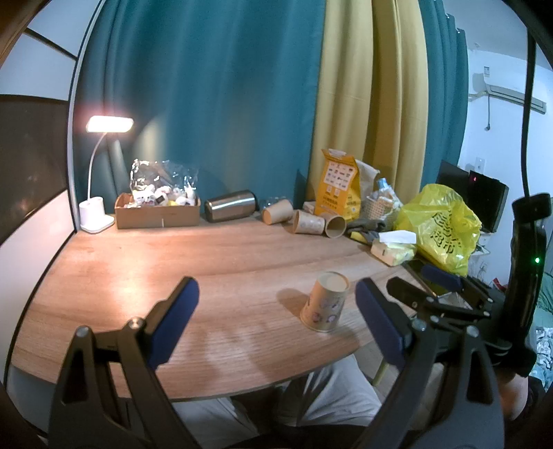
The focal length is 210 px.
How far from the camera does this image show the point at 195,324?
282mm

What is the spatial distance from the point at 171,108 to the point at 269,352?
2.128 ft

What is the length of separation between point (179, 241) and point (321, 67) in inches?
30.20

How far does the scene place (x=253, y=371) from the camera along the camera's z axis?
0.743 feet

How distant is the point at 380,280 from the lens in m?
0.45

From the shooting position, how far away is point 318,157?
2.591 feet

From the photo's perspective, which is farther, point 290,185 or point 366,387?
point 290,185

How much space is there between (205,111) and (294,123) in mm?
319

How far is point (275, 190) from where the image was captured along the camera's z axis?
2.593 ft

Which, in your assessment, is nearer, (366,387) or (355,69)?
(366,387)

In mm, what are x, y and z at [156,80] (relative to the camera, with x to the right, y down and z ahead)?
(-344, -416, 437)

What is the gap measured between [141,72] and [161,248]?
0.52 meters

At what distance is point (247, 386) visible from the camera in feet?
0.67

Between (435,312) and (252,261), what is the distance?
399 mm

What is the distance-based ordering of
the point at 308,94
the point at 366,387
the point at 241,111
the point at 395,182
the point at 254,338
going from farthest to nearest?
the point at 395,182 → the point at 308,94 → the point at 241,111 → the point at 366,387 → the point at 254,338

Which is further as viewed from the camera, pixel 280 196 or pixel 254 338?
pixel 280 196

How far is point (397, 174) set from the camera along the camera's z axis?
83.9cm

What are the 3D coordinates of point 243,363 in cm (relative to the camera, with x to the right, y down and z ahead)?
(-4.2, 18.5, 23.6)

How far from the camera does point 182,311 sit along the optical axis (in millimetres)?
94

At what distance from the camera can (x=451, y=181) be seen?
1219mm

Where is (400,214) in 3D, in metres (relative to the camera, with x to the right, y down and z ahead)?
(0.392, -0.031, 0.586)

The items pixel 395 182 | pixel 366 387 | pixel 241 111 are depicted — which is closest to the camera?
pixel 366 387

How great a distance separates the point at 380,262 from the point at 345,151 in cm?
48.7
